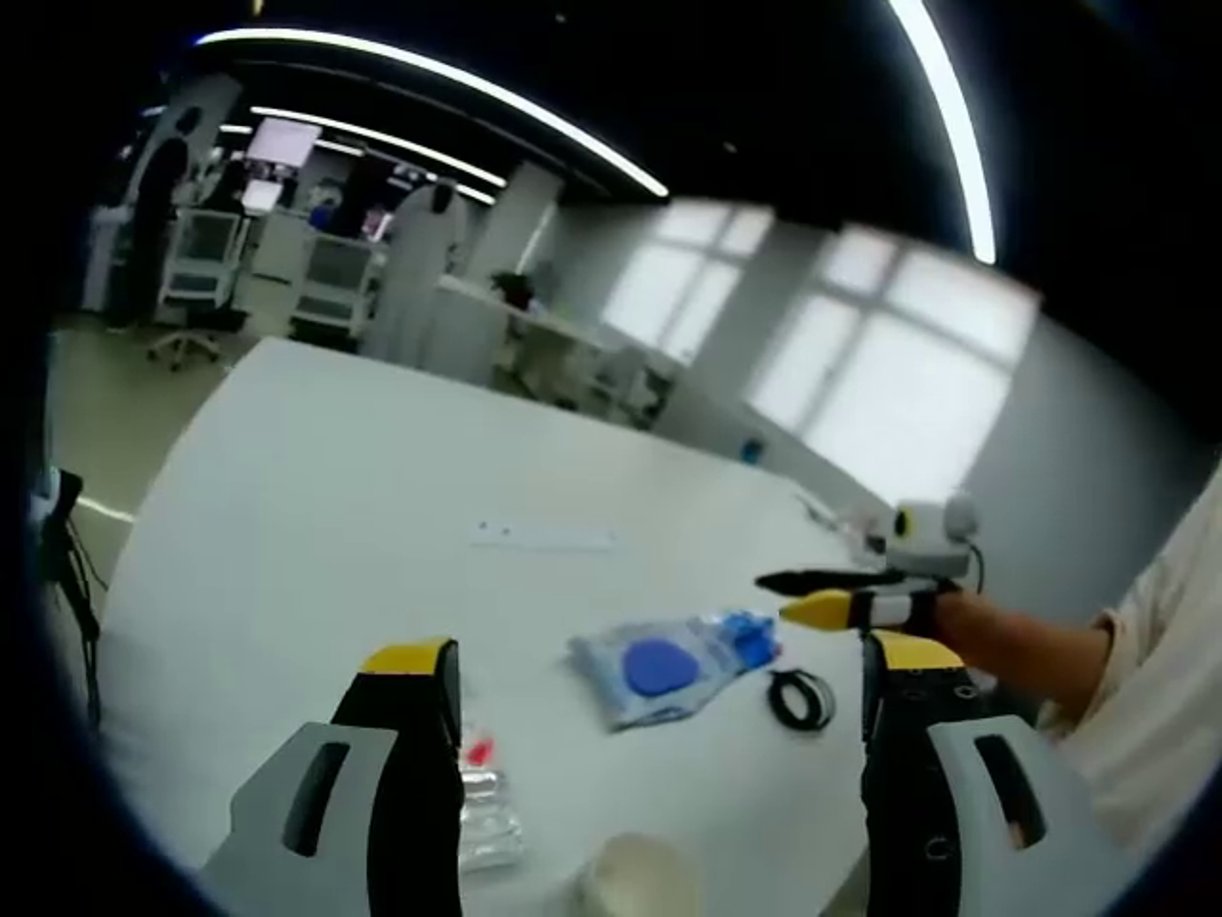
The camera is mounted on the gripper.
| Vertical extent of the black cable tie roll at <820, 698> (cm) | 1.6 |
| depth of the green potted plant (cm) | 313.9 |
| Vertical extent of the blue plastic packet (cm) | 3.5 |
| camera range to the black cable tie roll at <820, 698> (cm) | 50.7 |
